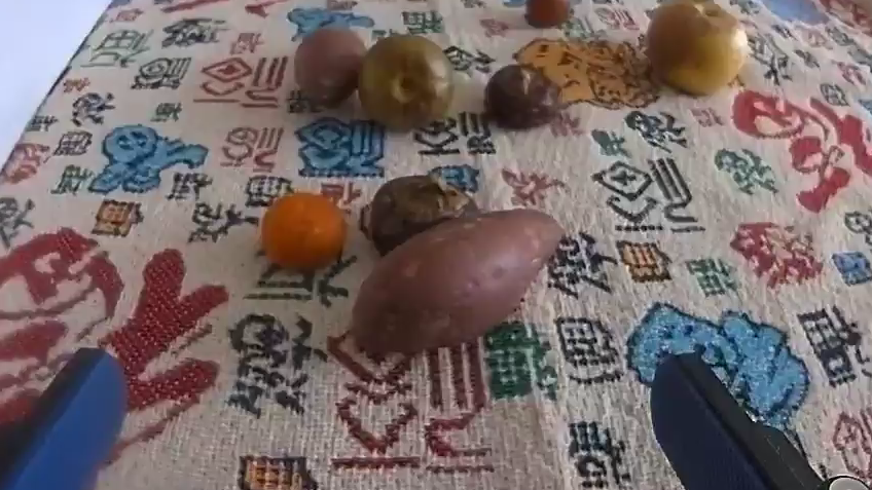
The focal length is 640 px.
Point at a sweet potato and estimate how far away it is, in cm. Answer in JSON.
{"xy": [456, 281], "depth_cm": 19.9}
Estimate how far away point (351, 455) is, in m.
0.184
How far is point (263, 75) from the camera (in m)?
0.376
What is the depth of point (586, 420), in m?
0.191
